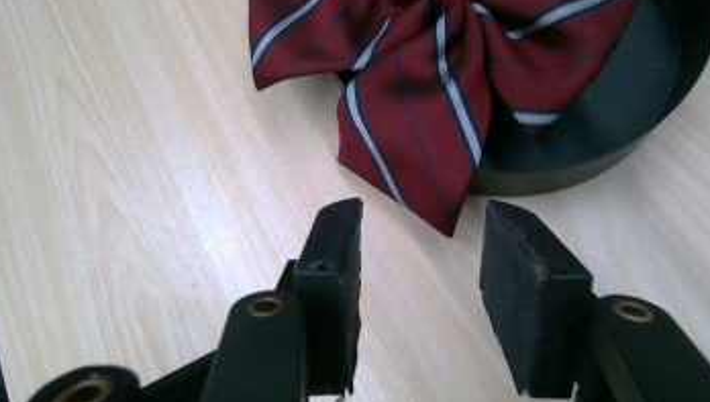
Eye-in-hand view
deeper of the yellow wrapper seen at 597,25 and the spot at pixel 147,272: can't see any yellow wrapper
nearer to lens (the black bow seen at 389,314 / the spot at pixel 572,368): no black bow visible
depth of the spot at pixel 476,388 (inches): 6.5
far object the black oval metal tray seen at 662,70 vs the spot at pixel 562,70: black oval metal tray seen at 662,70
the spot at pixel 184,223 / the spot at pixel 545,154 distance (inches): 6.5
